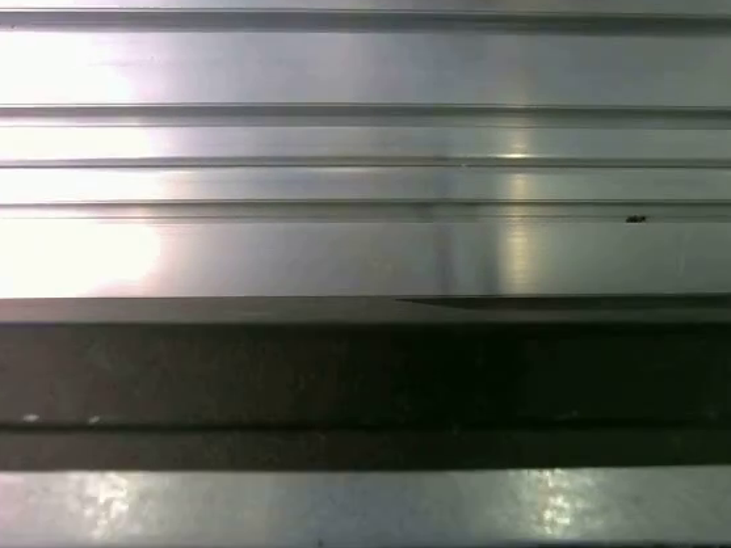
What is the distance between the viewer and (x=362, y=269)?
8.98 inches

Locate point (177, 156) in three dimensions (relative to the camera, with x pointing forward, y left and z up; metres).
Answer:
(0.217, 0.079, 0.050)

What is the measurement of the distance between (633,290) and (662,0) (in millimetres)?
124

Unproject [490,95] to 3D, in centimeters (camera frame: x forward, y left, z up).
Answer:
(22.0, -5.2, 7.5)

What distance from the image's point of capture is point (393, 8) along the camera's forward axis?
21.6 centimetres

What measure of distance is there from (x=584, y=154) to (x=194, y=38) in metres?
0.171

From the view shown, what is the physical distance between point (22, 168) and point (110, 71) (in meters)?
0.056

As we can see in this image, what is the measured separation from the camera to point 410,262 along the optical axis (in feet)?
0.751

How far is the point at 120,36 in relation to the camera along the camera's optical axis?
0.210 m

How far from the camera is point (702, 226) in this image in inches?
9.21

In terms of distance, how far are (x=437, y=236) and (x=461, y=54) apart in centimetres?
7.6

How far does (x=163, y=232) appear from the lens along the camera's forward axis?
220mm

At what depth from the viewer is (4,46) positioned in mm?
208

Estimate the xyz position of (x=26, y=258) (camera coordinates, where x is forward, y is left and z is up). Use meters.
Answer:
(0.215, 0.144, 0.006)

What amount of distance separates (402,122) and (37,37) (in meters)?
0.154

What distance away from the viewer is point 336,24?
0.215 metres

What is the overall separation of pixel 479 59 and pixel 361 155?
0.206ft

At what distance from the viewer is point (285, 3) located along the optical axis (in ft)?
0.700
